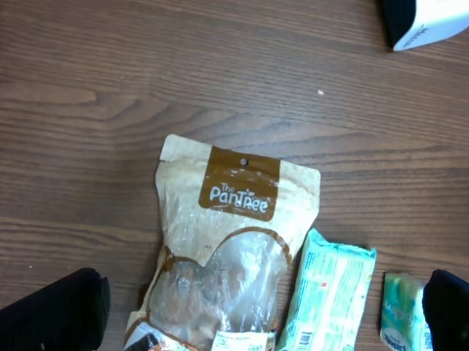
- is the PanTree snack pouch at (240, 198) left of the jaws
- yes
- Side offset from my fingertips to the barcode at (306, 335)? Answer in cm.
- 4.9 centimeters right
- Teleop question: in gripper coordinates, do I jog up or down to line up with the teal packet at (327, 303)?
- down
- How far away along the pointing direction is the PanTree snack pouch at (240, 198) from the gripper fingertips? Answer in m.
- 0.178 meters
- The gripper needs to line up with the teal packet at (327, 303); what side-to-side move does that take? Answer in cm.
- 7.0 centimeters right
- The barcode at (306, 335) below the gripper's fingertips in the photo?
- yes
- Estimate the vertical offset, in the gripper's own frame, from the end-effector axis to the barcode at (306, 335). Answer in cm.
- 20.0 centimeters down
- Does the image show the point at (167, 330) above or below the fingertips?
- below
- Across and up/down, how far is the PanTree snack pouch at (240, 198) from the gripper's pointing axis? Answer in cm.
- 1.4 centimeters left; 7.2 centimeters down
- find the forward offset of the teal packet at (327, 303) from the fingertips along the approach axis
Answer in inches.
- 5.9 inches
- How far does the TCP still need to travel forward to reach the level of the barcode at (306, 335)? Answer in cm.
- 13.4 centimeters
